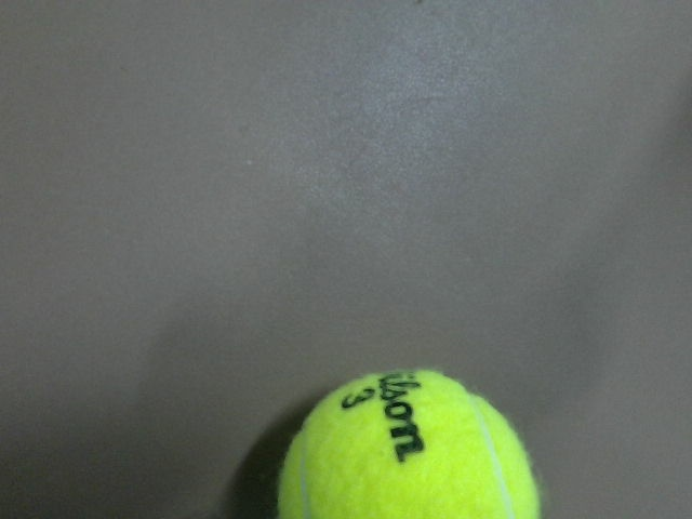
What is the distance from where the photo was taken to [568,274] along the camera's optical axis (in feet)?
0.625

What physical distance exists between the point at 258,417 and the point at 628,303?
0.147 meters

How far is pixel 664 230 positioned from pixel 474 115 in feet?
0.304

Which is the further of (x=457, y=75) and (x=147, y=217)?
(x=457, y=75)

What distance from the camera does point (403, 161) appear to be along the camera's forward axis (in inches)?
6.98

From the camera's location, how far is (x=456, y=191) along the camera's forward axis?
0.182m

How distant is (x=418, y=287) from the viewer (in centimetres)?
17.7

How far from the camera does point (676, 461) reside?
0.199m

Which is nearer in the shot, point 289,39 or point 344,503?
point 344,503

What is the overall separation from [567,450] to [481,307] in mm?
64

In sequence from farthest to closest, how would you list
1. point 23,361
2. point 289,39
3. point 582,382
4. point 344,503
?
point 582,382 > point 289,39 > point 23,361 > point 344,503

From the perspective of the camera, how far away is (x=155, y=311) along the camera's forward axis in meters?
0.158

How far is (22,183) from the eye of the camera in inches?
5.94

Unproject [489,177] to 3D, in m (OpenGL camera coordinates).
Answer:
(0.052, 0.030, -0.185)

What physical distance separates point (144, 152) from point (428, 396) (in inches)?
4.48

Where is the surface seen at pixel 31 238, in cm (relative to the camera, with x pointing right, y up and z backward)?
(-9.5, 0.6, -15.1)

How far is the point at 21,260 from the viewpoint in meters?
0.150

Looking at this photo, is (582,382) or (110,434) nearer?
(110,434)

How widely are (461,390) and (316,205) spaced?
7.6 centimetres

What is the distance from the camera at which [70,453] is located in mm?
151

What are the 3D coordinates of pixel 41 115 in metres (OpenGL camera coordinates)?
(-0.094, 0.044, -0.153)

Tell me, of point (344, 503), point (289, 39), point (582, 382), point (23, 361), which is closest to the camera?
point (344, 503)
